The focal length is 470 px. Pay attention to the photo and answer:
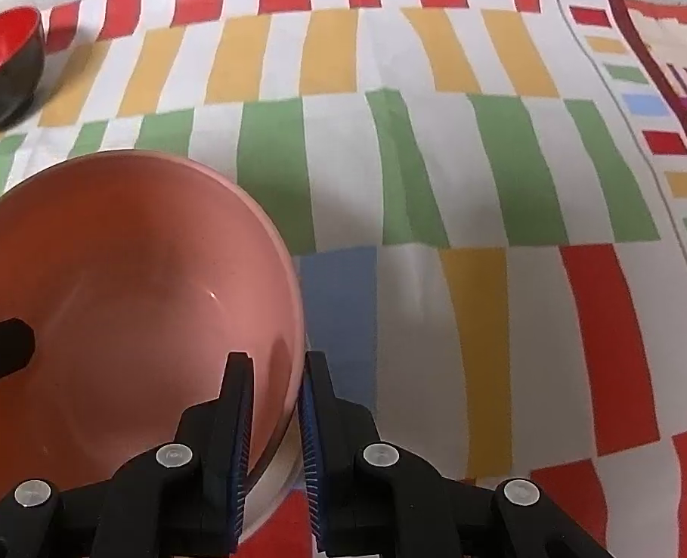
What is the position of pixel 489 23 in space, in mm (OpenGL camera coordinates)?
(120, 192, -308)

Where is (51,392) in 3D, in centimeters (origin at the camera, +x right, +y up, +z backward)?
(-10.2, -4.3, -13.9)

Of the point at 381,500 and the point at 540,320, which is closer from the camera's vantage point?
the point at 381,500

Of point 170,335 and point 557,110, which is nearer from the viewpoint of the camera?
point 170,335

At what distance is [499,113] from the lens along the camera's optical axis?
26.2cm

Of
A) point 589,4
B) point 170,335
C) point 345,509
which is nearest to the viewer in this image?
point 345,509

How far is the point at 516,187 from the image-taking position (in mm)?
238

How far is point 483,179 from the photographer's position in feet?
0.786

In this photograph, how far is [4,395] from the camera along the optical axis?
4.93 inches

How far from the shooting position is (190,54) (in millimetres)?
294

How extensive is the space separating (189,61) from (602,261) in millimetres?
294

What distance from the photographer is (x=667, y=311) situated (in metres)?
0.205

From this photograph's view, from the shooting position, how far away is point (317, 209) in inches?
9.03

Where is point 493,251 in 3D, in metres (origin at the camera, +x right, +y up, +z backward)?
(0.074, 0.012, -0.220)

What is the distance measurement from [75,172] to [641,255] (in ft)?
0.885

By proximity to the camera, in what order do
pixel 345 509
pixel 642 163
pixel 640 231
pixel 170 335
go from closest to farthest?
pixel 345 509 < pixel 170 335 < pixel 640 231 < pixel 642 163

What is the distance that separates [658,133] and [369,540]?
0.323 metres

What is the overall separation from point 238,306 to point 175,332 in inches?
1.05

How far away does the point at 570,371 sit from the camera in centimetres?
19.3

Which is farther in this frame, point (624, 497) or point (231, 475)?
point (624, 497)

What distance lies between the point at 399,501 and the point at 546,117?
26.4 cm

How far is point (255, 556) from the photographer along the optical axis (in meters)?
0.157

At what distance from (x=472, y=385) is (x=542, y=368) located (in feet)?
0.115
